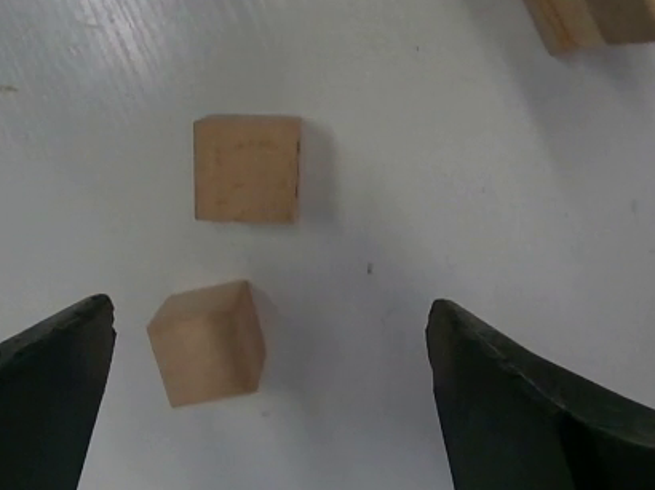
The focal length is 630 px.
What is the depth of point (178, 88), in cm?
20.7
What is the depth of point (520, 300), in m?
0.22
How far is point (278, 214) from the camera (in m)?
0.19
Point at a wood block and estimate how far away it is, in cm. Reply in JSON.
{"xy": [243, 154], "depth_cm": 18.2}
